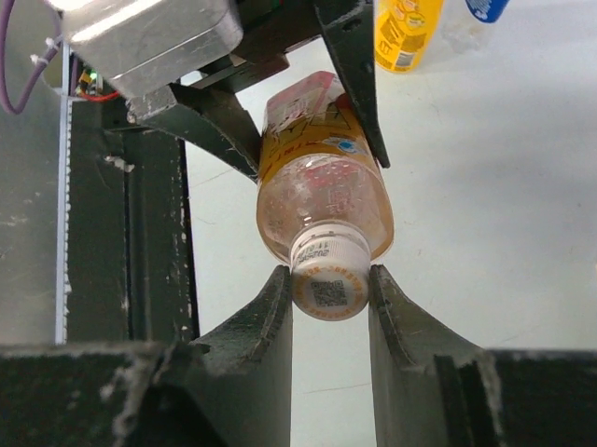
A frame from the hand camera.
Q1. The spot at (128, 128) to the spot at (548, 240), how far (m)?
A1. Somewhere around 0.499 m.

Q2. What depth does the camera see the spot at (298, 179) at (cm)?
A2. I'd say 17.0 cm.

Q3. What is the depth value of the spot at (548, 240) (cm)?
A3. Close to 43.9 cm.

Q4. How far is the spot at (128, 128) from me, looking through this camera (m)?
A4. 0.470 m from the camera.

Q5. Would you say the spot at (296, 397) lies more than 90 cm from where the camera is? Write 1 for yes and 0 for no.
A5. 0

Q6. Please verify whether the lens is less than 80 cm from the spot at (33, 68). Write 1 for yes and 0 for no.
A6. 1

